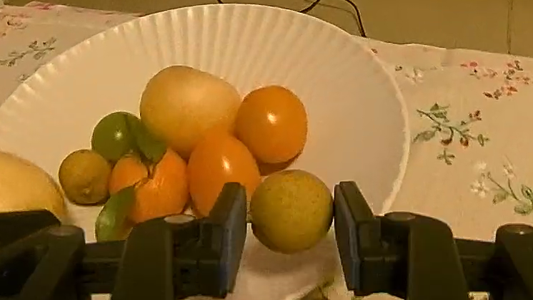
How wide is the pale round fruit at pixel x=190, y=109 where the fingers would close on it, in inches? About 1.9 inches.
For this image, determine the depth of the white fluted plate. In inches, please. About 11.6 inches.
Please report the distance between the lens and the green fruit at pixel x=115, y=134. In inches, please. About 9.9 inches.
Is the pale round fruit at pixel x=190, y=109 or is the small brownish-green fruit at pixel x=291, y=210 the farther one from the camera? The pale round fruit.
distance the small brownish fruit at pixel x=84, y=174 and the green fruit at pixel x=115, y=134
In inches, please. About 1.1 inches.
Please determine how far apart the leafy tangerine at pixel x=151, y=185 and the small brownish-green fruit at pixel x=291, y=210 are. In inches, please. About 3.9 inches.
